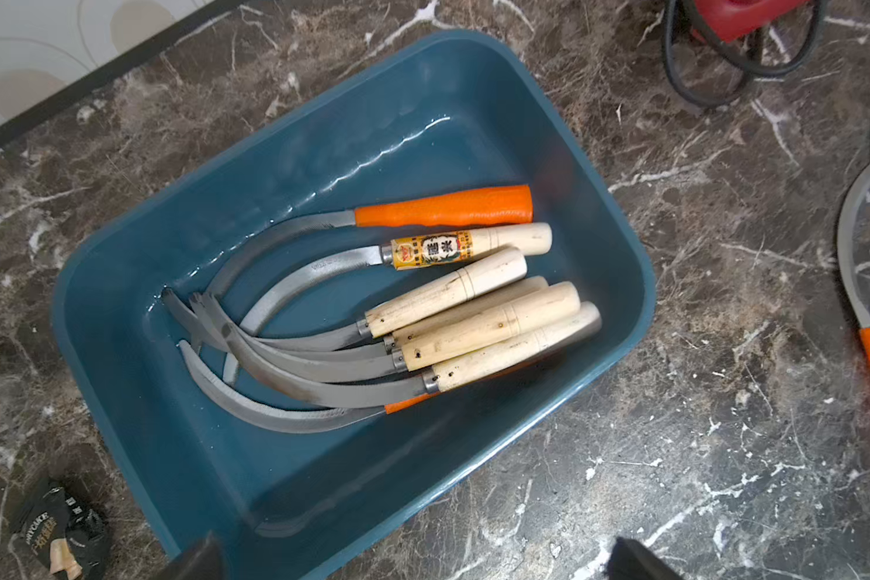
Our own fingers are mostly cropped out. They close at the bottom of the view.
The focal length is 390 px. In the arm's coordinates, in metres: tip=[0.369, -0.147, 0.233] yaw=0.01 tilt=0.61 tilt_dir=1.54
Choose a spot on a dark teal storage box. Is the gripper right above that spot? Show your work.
Dark teal storage box: pixel (346, 169)
Going straight down, the gripper lands at: (409, 448)
Offset right in the image ~ -0.051 m
Offset up in the image ~ 0.211 m
Image right, in the arm's axes = (cos(yaw), sin(yaw)) = (cos(0.01), sin(0.01)) = (1.000, 0.010)
Image up, in the arm's axes = (-sin(yaw), cos(yaw)) = (-0.010, 1.000)
Move = offset right * image right + offset up * image up = -0.051 * (1.000, 0.010) + 0.211 * (-0.010, 1.000) = (-0.053, 0.210) m
Target = tip + move = (0.369, -0.147) + (-0.053, 0.210) = (0.316, 0.063) m
Length of the move = sqrt((-0.053)**2 + 0.210**2) = 0.217 m
Lined up (within 0.02 m)? 0.217 >= 0.02, so no
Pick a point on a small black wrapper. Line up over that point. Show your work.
Small black wrapper: pixel (62, 533)
Going straight down, the gripper lands at: (409, 448)
Offset right in the image ~ -0.246 m
Offset up in the image ~ -0.053 m
Image right, in the arm's axes = (cos(yaw), sin(yaw)) = (cos(0.01), sin(0.01)) = (1.000, 0.010)
Image up, in the arm's axes = (-sin(yaw), cos(yaw)) = (-0.010, 1.000)
Move = offset right * image right + offset up * image up = -0.246 * (1.000, 0.010) + (-0.053) * (-0.010, 1.000) = (-0.245, -0.055) m
Target = tip + move = (0.369, -0.147) + (-0.245, -0.055) = (0.124, -0.202) m
Length of the move = sqrt((-0.245)**2 + (-0.055)**2) = 0.251 m
Lined up before the move (within 0.02 m)? 0.251 >= 0.02, so no
